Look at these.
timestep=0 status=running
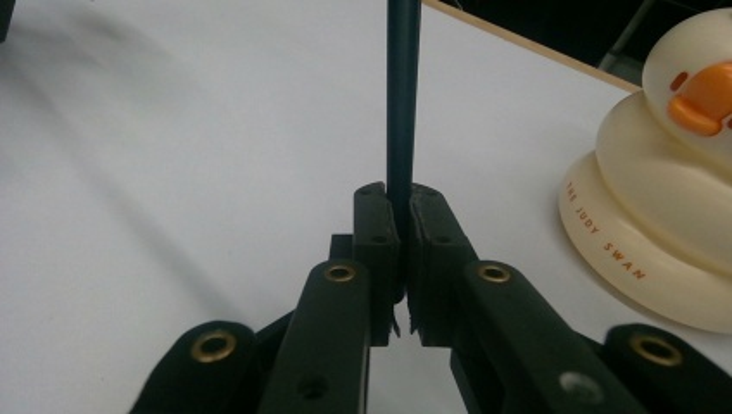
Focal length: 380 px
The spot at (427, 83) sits 277 millimeters from the camera.
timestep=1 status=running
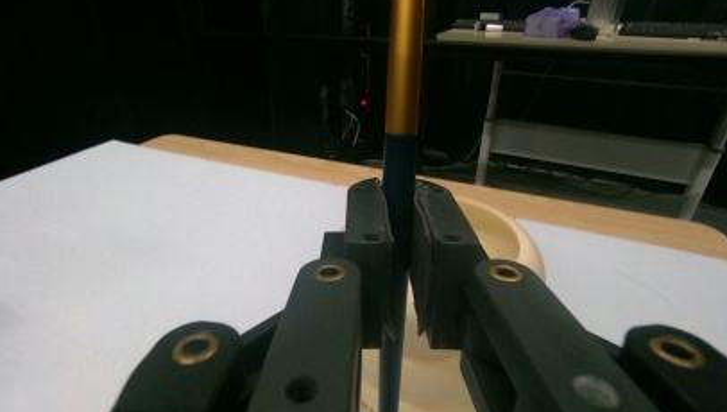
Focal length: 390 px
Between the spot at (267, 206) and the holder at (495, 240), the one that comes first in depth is the holder at (495, 240).
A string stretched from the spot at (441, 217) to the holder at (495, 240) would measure 130 millimeters.
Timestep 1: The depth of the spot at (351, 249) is 77 millimeters.
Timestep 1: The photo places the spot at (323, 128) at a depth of 1698 millimeters.
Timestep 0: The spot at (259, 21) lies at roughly 305 millimeters from the camera.
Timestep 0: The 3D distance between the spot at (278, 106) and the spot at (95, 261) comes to 128 millimeters.
